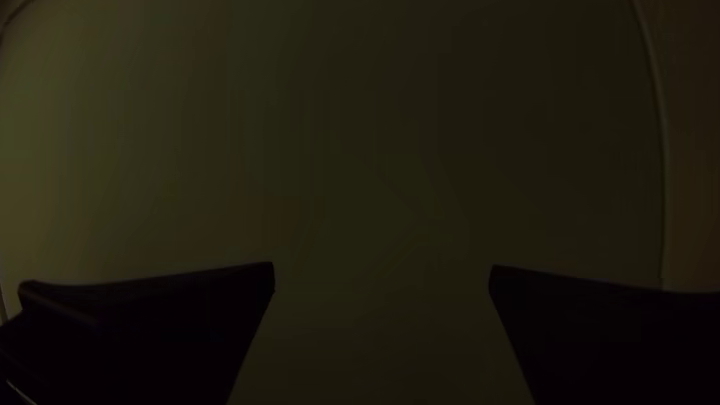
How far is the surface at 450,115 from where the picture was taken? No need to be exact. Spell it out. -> Fifty centimetres.
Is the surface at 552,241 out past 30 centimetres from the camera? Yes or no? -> Yes.
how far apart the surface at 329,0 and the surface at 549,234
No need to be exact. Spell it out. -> Fifty-three centimetres.
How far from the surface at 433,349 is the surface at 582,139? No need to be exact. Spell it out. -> Forty-three centimetres.
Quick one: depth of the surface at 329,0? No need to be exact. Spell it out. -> Fifty centimetres.
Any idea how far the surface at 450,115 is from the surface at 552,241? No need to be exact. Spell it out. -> Twenty-six centimetres.
